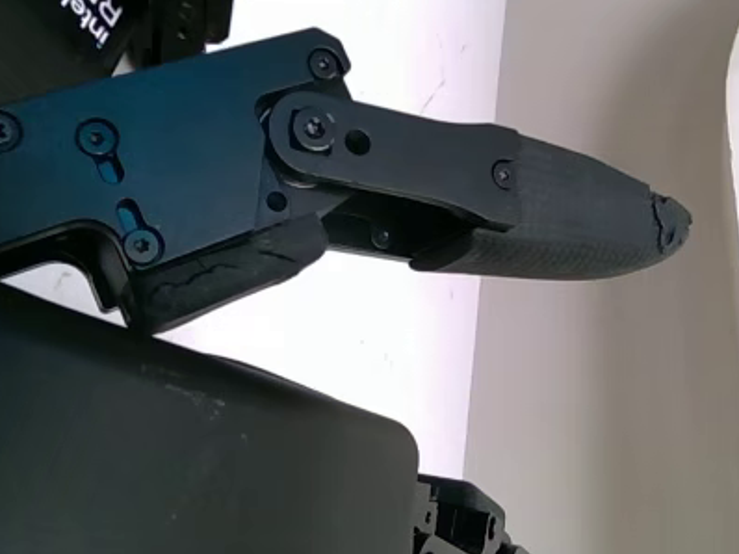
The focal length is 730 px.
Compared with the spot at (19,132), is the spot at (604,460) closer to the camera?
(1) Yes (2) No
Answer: 2
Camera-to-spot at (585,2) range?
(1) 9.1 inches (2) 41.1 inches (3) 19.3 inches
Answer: 2
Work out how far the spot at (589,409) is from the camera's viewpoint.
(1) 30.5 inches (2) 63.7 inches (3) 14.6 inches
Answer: 1
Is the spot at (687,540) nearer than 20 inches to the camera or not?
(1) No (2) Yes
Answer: 1
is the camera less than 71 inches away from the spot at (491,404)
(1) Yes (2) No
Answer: 1
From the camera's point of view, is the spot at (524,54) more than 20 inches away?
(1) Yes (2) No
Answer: 1
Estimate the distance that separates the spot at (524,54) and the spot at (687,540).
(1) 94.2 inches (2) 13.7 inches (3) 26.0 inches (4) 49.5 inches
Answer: 3
